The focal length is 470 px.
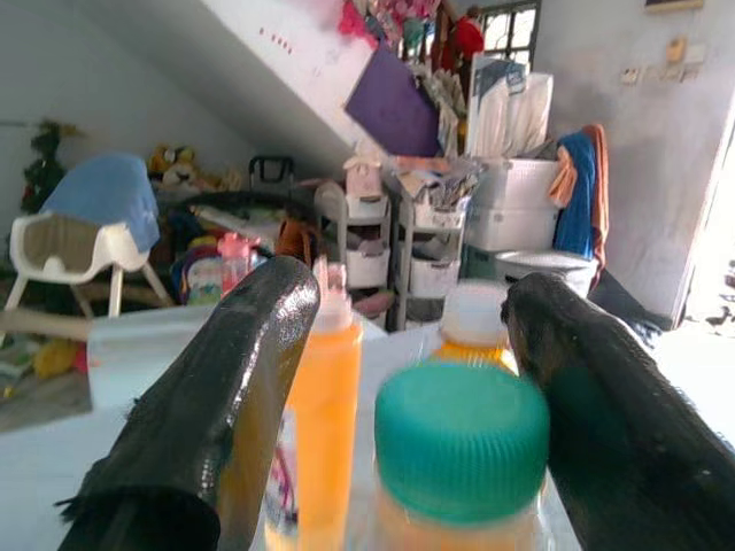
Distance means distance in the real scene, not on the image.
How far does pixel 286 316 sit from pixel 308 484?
0.22 meters

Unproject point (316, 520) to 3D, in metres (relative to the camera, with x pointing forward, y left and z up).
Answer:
(0.277, 0.030, -0.150)

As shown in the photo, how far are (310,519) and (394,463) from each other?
23.1cm

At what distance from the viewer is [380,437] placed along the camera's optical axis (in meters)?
0.08

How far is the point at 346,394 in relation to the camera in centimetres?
25.7

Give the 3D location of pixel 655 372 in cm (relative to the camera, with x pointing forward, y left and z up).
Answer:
(6.3, -3.9, -1.4)

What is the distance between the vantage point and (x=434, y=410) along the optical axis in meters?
0.08

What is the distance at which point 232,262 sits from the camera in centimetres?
110.8

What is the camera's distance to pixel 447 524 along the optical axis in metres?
0.07

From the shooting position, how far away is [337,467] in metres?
0.27

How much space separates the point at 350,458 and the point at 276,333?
0.23 metres

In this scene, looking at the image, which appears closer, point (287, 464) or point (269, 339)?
point (269, 339)

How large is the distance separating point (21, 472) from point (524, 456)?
0.41 m

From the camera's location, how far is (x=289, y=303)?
0.269 ft

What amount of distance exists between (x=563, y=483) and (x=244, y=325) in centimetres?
5.6

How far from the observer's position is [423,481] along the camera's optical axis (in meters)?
0.07

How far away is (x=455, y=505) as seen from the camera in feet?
0.24

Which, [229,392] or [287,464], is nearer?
[229,392]

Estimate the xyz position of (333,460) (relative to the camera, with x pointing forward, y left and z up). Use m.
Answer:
(0.266, 0.019, -0.110)

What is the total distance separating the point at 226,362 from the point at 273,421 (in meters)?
0.01
